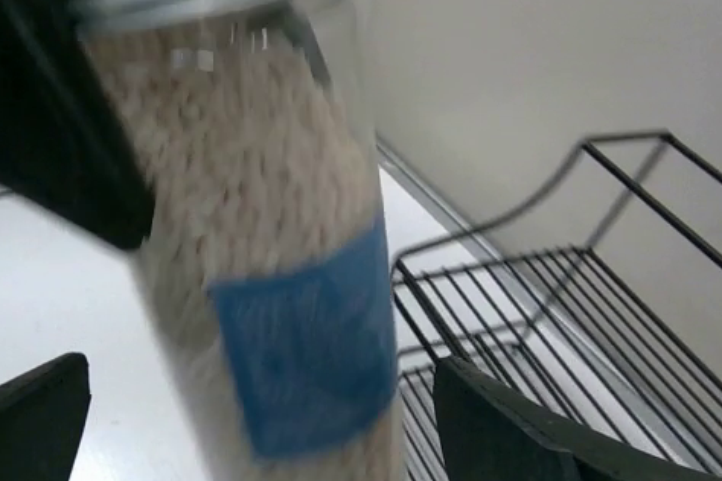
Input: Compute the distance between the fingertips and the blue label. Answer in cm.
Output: 3.0cm
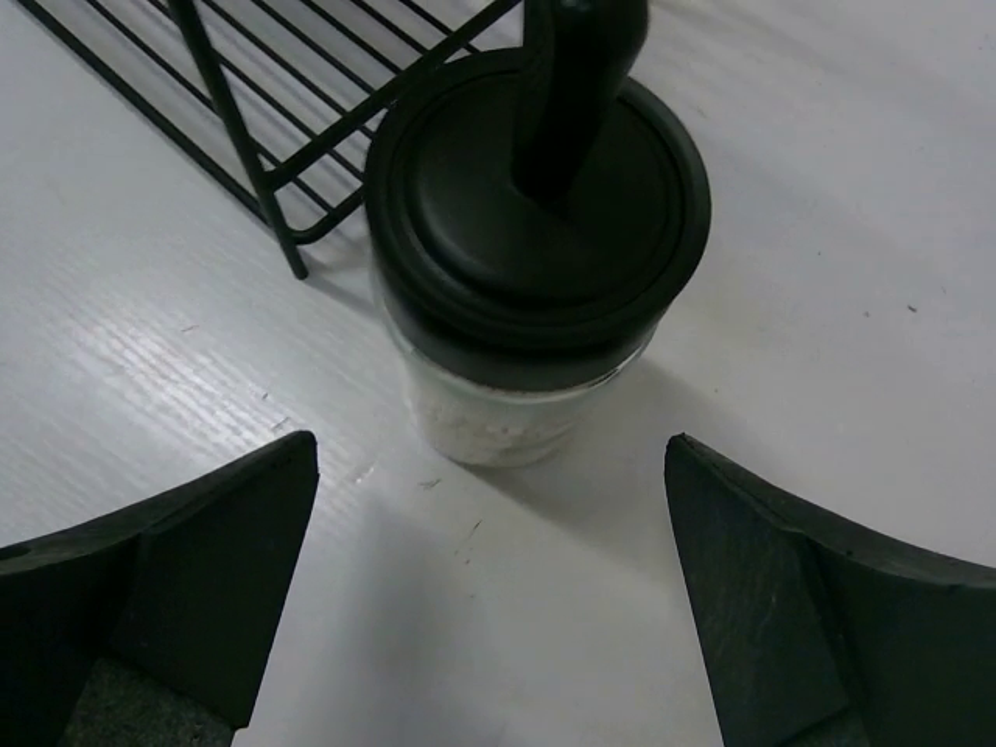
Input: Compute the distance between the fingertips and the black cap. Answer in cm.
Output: 6.3cm
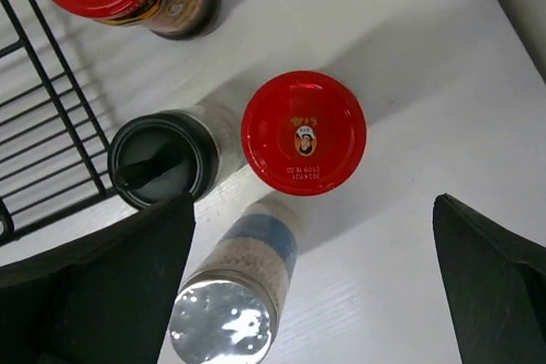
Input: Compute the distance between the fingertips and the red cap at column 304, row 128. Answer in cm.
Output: 8.0cm
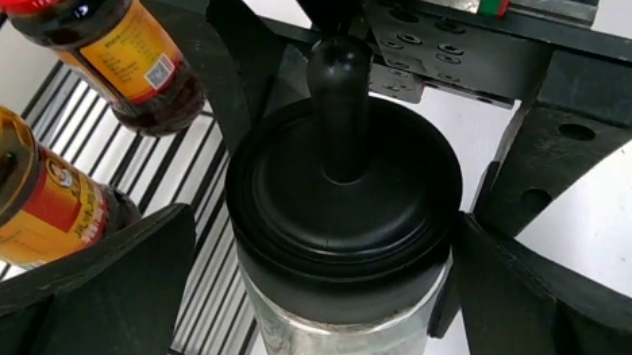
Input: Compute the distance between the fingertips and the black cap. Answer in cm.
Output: 2.0cm
